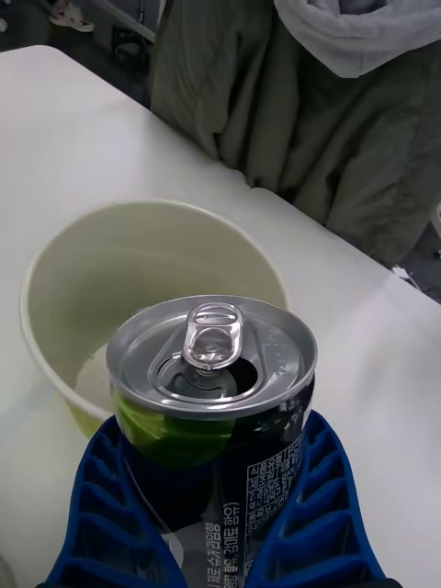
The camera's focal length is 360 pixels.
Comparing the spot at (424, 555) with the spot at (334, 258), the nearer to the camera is the spot at (424, 555).
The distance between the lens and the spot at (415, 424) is 54.6 centimetres.
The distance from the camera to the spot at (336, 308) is 63.2 centimetres.
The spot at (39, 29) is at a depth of 243.2 centimetres.
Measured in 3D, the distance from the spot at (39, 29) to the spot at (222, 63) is 268.2 centimetres.
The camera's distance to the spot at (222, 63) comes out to 54.5 centimetres.
